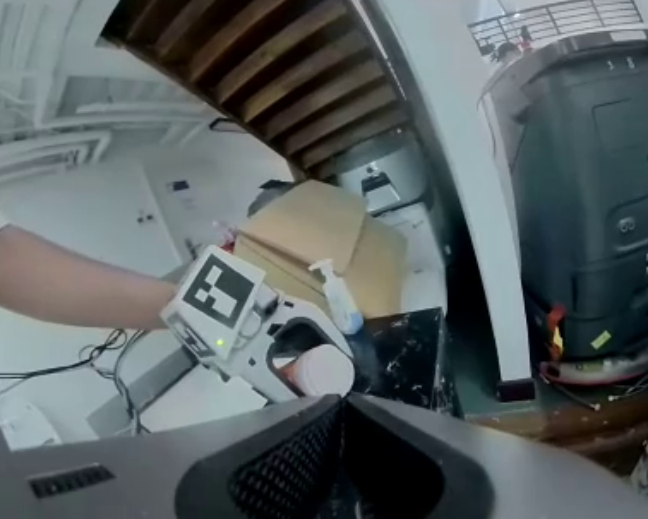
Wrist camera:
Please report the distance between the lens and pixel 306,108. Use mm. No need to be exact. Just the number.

2000

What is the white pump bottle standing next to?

The white pump bottle is next to the brown cardboard.

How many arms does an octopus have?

An octopus has eight arms.

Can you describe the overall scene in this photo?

This is a wide, tilted view of an indoor space with white walls, pipes along the ceiling and a slatted wooden structure overhead. A bare arm reaches in from the left toward a white device with a black-and-white square marker, near some cardboard and a pump bottle. A dark gripper fills the bottom edge, and a white post stands toward the right.

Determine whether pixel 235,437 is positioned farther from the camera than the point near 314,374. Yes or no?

No

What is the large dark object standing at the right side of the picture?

A dark plastic bin

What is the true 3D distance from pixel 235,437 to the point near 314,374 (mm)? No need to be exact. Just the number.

205

